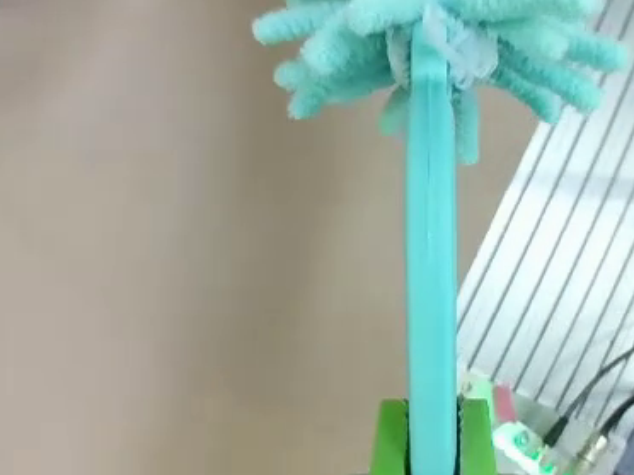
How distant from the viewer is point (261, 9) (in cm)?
38.7

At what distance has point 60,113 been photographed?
0.371 metres

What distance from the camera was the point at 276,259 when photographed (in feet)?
1.319

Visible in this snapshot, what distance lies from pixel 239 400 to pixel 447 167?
32.5cm

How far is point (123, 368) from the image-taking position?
0.391m

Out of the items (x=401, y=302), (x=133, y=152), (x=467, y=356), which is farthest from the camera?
(x=467, y=356)

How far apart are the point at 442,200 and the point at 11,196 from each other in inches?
13.40

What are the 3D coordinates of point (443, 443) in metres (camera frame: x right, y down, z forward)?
(0.024, 0.040, 0.112)

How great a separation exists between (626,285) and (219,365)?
1.477 feet

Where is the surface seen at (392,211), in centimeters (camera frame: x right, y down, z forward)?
(5.1, -1.7, 41.2)

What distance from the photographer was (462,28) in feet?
0.395

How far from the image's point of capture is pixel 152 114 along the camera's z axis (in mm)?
382

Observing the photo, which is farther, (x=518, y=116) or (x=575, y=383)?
(x=575, y=383)

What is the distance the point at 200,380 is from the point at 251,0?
251 mm

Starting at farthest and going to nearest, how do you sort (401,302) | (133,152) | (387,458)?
(401,302) > (133,152) > (387,458)

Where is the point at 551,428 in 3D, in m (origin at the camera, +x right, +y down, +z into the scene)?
(0.226, 0.186, 0.551)

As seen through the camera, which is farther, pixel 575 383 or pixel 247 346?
pixel 575 383

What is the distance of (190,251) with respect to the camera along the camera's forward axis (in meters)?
0.393

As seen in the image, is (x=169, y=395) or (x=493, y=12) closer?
(x=493, y=12)

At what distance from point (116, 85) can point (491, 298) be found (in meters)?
0.394

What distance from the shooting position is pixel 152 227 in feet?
1.270

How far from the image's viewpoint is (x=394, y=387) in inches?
16.64

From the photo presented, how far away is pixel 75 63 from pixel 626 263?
0.559 meters
